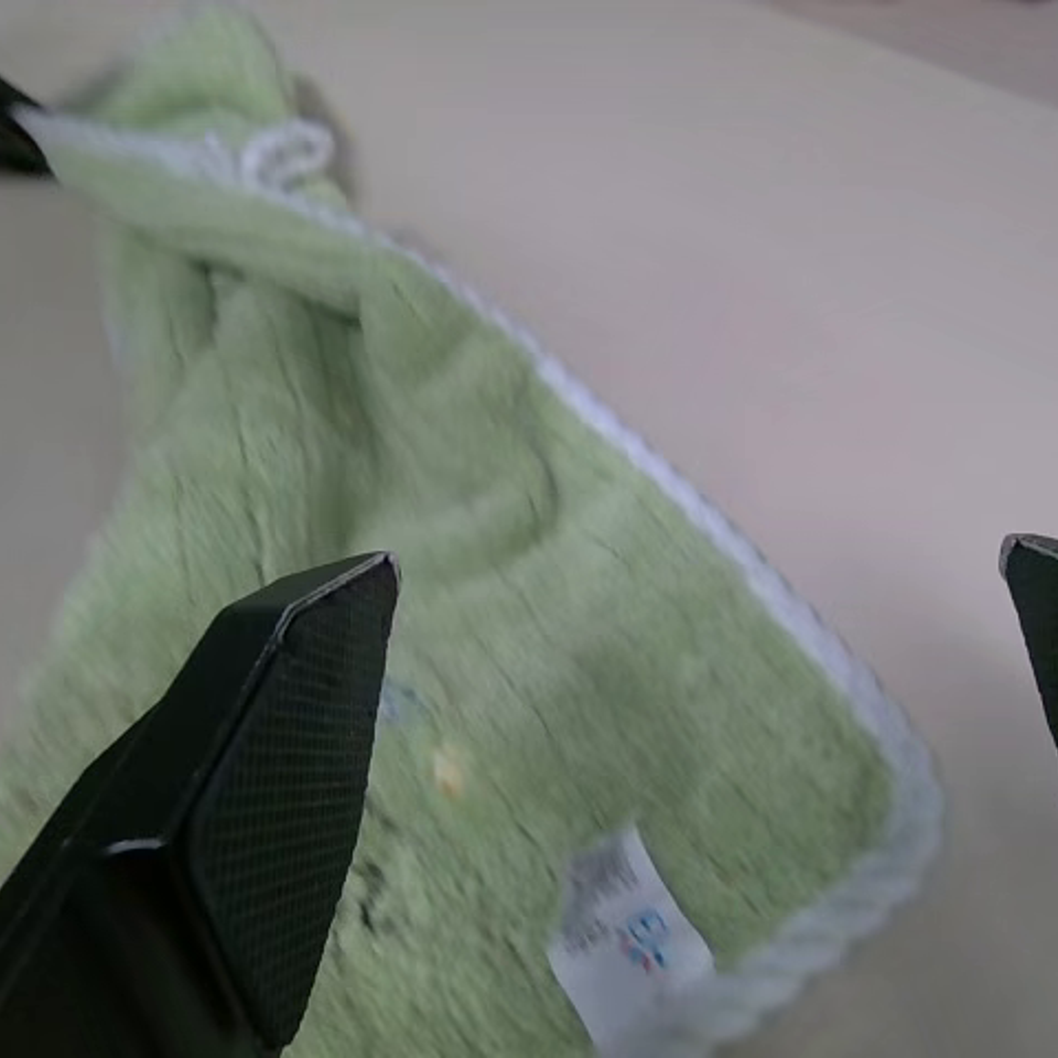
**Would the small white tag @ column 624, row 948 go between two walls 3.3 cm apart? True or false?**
true

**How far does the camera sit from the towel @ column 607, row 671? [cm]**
17 cm

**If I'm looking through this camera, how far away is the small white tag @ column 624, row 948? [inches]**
6 in

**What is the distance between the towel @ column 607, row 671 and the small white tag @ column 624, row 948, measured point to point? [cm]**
5 cm

